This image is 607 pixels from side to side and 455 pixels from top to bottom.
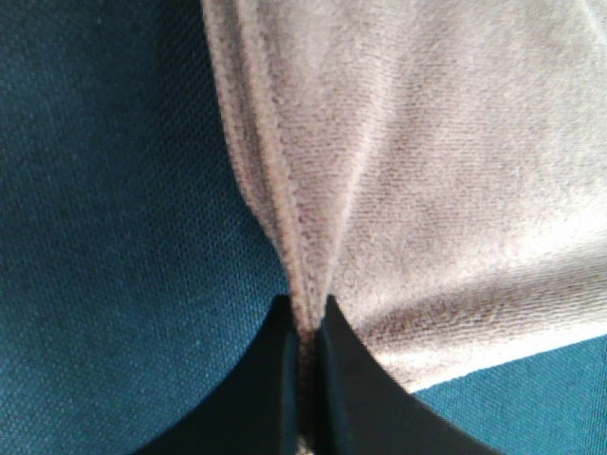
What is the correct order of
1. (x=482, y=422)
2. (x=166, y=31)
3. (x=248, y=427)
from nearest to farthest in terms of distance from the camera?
(x=248, y=427) < (x=166, y=31) < (x=482, y=422)

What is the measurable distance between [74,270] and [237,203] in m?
0.046

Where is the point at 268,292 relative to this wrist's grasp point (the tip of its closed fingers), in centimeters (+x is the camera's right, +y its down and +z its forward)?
(-1.0, -0.5, 2.4)

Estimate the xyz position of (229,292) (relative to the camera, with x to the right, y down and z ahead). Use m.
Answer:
(-0.022, 0.026, 0.140)

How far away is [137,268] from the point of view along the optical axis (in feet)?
0.426

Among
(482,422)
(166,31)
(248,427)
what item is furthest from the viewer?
(482,422)

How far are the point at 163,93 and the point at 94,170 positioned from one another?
0.086 feet

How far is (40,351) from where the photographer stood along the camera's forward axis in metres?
0.123

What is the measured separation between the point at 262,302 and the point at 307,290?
0.033 meters

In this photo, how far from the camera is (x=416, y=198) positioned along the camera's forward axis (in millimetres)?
144

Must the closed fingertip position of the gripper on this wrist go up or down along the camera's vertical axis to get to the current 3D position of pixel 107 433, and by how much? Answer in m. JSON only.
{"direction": "down", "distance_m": 0.034}

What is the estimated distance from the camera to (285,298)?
0.115 m

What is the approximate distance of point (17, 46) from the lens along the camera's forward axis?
0.107 metres

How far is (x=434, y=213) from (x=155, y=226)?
0.274ft

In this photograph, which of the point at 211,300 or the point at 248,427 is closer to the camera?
the point at 248,427

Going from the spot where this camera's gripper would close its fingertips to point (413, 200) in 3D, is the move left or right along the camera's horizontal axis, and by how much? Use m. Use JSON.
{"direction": "right", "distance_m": 0.034}

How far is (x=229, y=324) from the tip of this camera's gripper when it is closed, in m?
0.030

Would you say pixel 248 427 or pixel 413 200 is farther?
pixel 413 200

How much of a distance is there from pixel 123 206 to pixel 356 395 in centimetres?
8.1

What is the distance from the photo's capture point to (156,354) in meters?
0.135

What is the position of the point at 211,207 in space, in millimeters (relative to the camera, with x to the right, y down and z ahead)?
(-25, 0, 132)

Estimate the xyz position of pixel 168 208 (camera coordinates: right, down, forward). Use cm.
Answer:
(-3.7, 0.0, 12.8)

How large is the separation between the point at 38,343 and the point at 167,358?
34 millimetres

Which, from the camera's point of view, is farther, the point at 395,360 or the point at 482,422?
the point at 482,422

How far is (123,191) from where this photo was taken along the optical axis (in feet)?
0.405

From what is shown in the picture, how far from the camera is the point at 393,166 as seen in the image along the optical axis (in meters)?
0.141

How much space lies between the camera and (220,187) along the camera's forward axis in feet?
0.431
